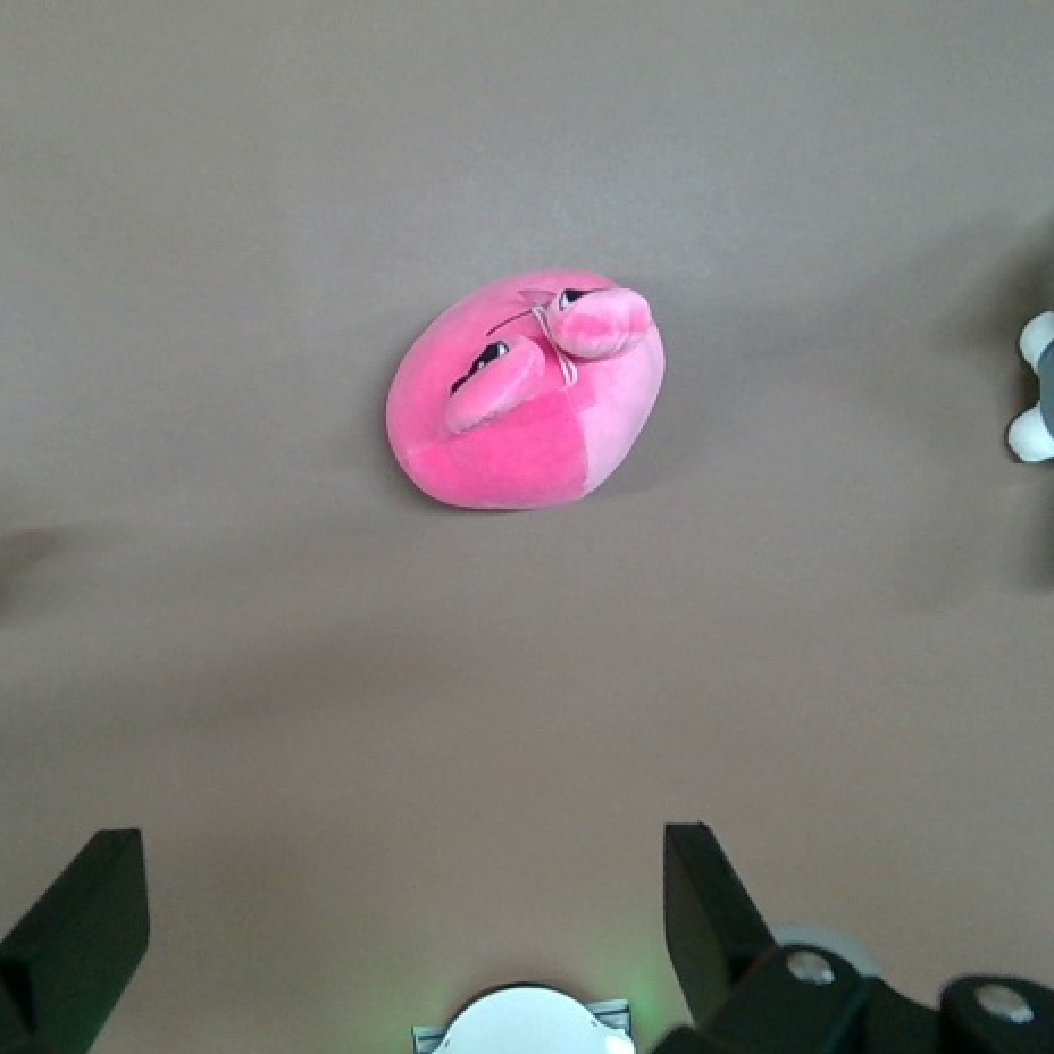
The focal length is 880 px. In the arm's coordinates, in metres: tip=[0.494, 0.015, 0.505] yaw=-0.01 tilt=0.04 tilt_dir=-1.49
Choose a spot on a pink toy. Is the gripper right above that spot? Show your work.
Pink toy: pixel (521, 396)
Going straight down, the gripper lands at: (439, 503)
Error right in the picture ~ 0.048 m
Error up in the picture ~ 0.073 m
Picture right, in the arm's axes = (cos(yaw), sin(yaw)) = (cos(-0.01), sin(-0.01)) = (1.000, -0.010)
Picture up, in the arm's axes = (-sin(yaw), cos(yaw)) = (0.010, 1.000)
Move = error right * picture right + error up * picture up = 0.048 * (1.000, -0.010) + 0.073 * (0.010, 1.000) = (0.049, 0.073) m
Target = tip + move = (0.494, 0.015) + (0.049, 0.073) = (0.543, 0.088) m
Length of the move = sqrt(0.049**2 + 0.073**2) = 0.088 m
Lined up (within 0.02 m)? 0.088 >= 0.02, so no
